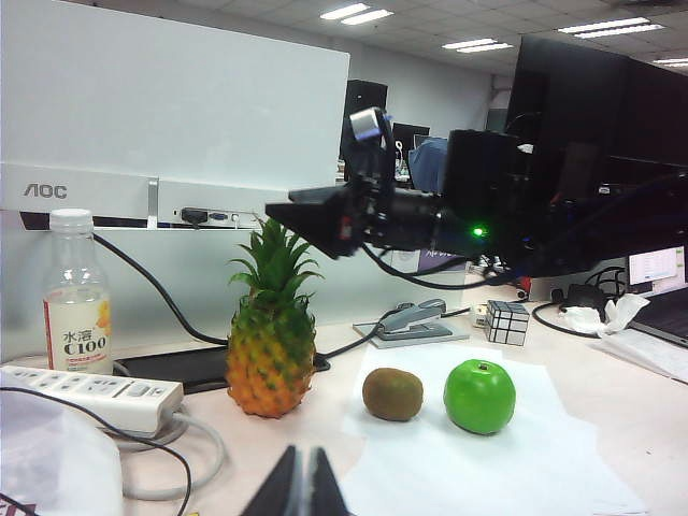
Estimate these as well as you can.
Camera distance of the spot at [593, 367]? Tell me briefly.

The spot at [593, 367] lies at roughly 77.1 centimeters from the camera.

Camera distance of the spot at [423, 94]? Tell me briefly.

The spot at [423, 94] lies at roughly 670.8 centimeters from the camera.

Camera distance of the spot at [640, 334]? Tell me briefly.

The spot at [640, 334] lies at roughly 93.4 centimeters from the camera.

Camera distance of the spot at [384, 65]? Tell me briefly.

The spot at [384, 65] lies at roughly 660.6 centimeters from the camera.

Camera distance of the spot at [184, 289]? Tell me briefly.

The spot at [184, 289] lies at roughly 69.6 centimeters from the camera.

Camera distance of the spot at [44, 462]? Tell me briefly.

The spot at [44, 462] lies at roughly 38.3 centimeters from the camera.

